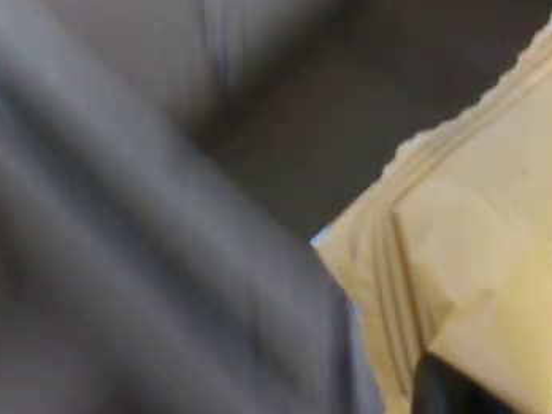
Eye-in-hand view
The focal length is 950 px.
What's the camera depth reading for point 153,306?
Approximately 254 mm.
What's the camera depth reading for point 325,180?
Approximately 461 mm.
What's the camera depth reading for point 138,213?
Approximately 244 mm.
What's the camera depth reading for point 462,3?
Approximately 513 mm.
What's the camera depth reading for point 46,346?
Approximately 406 mm.
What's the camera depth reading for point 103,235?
Approximately 259 mm.
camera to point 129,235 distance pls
Approximately 261 mm.
